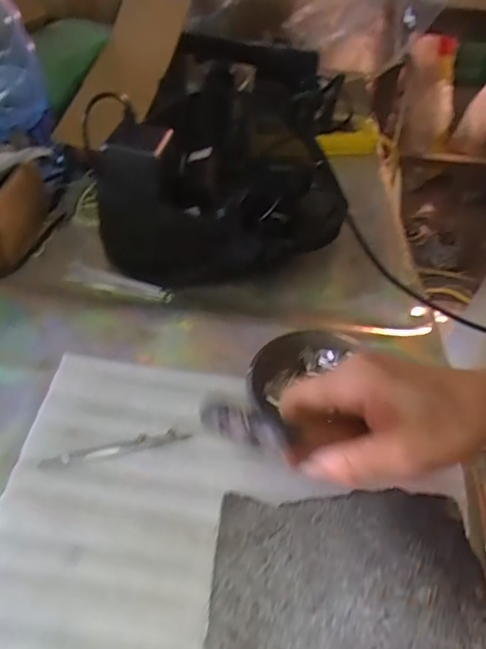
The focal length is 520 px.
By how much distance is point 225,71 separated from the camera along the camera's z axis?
0.616 m

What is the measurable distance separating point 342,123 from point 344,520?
567 millimetres

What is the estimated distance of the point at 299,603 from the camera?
0.894ft

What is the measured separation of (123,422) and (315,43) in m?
0.721

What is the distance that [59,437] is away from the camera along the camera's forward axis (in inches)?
15.23

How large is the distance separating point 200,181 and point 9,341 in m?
0.255

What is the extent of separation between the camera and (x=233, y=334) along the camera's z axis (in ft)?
1.543

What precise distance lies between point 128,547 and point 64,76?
58.1 centimetres

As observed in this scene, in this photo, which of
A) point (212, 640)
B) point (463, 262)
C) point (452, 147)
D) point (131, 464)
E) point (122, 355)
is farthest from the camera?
point (452, 147)

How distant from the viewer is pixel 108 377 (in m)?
0.424

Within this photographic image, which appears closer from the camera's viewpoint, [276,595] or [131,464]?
[276,595]

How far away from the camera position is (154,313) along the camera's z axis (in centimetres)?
48.5

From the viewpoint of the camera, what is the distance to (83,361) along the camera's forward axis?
428mm

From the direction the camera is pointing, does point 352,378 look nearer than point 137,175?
Yes

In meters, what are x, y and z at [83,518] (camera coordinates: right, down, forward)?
(-0.108, 0.131, 0.348)

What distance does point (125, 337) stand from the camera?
0.459 meters

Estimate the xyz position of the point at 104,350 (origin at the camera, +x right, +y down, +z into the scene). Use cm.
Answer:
(-11.9, 2.3, 44.2)

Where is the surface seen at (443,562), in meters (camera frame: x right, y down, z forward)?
(0.113, 0.134, 0.289)

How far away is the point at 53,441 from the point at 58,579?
0.099 meters

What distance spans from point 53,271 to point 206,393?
0.223 metres

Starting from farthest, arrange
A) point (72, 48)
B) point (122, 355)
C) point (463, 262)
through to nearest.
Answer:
point (463, 262) → point (72, 48) → point (122, 355)

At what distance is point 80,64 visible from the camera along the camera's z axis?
0.664 metres

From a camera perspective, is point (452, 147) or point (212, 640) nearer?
point (212, 640)
